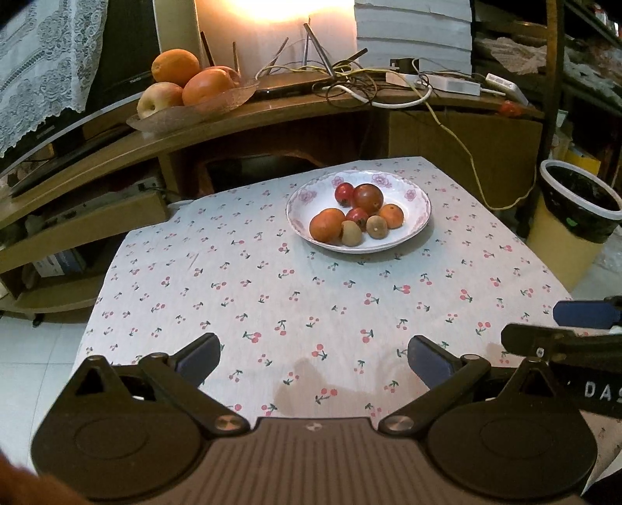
whether pixel 228,171 is farther from the viewer than the cherry-print cloth at 296,288
True or false?
Answer:
True
The worktop at 233,295 — depth in inches? Reply in plain English.
Answer:
The worktop at 233,295 lies at roughly 12.3in from the camera.
Looking at this photo, what's the depth of pixel 555,221 in inches? Reply in plain English.
Answer:
The distance from the camera to pixel 555,221 comes out to 19.0in.
For this image, is pixel 129,263 less than 6in away from the camera? True or false?
Answer:
False
Pixel 341,190 — depth in inches? Reply in plain English.
Answer:
In this image, the depth of pixel 341,190 is roughly 15.2in.
